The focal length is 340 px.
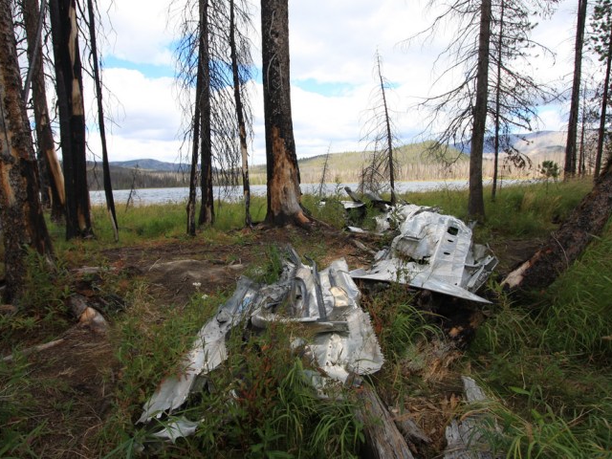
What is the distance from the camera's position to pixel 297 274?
348cm

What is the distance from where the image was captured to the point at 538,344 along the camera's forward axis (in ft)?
10.9

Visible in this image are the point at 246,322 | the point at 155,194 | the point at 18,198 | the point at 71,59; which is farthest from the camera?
the point at 155,194

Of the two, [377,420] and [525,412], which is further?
[525,412]

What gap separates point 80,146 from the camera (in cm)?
691

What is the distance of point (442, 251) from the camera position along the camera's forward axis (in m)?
4.52

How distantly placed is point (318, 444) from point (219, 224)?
22.7ft

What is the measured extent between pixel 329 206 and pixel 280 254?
3917 millimetres

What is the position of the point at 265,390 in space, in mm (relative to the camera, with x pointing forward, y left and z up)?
(2113, 258, -1011)

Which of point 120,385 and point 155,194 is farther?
point 155,194

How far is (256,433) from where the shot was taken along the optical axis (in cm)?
196

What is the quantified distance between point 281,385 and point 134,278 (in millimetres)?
2897

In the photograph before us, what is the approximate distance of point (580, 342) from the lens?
10.4 ft

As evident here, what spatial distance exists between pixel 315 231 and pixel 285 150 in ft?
5.74

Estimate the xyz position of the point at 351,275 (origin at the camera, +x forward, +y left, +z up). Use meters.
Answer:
(3.76, -0.50, -0.51)

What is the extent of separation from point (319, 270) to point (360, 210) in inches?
153

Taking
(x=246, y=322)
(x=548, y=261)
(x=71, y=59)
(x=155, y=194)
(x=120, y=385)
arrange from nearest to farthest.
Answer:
(x=120, y=385) < (x=246, y=322) < (x=548, y=261) < (x=71, y=59) < (x=155, y=194)

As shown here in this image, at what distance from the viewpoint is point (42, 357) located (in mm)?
2560

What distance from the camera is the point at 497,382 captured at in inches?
107

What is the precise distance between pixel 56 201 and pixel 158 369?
9.28 metres

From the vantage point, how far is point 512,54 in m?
8.50

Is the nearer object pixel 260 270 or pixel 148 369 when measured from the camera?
pixel 148 369

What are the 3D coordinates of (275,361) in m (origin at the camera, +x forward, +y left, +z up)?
(2.14, 0.19, -0.84)
